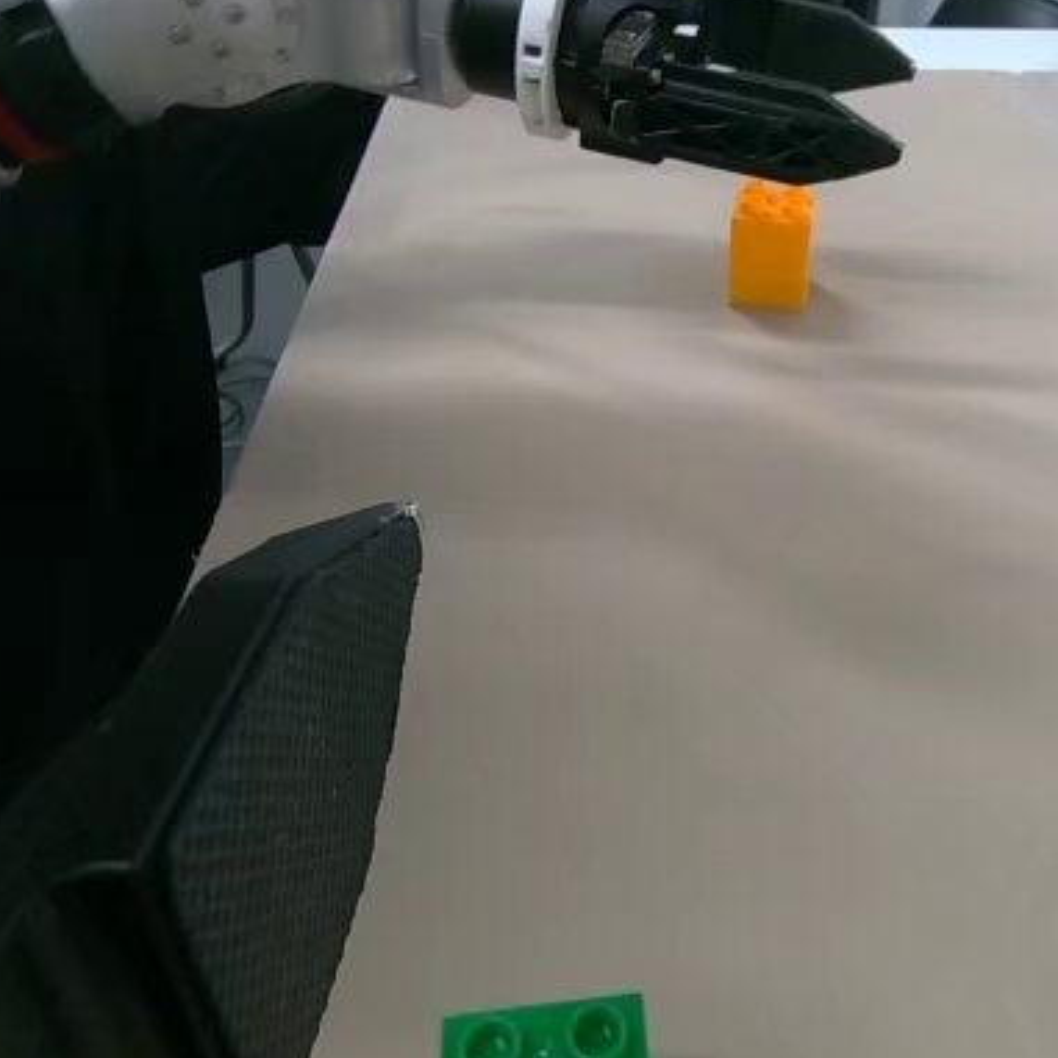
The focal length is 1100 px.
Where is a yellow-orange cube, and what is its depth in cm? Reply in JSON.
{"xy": [773, 240], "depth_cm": 39.9}
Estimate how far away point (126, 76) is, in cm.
31.4
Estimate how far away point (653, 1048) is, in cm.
19.1
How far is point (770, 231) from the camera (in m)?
0.397
